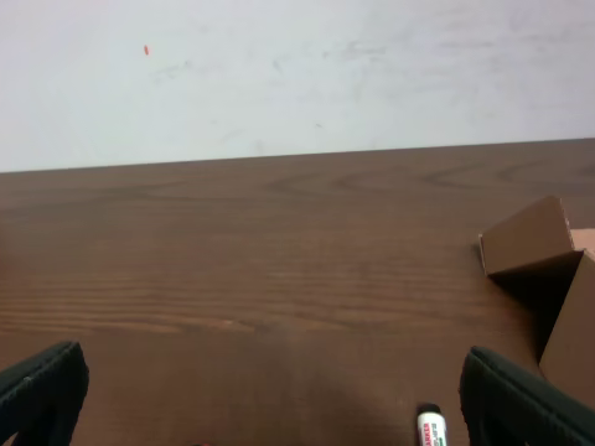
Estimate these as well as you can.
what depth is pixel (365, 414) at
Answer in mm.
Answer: roughly 263 mm
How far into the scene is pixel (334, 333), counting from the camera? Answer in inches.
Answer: roughly 12.6 in
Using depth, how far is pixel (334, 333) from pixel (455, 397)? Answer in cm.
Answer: roughly 9.4 cm
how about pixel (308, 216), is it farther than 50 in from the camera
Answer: no
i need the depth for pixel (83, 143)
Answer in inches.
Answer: roughly 23.7 in
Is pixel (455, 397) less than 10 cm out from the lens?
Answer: no
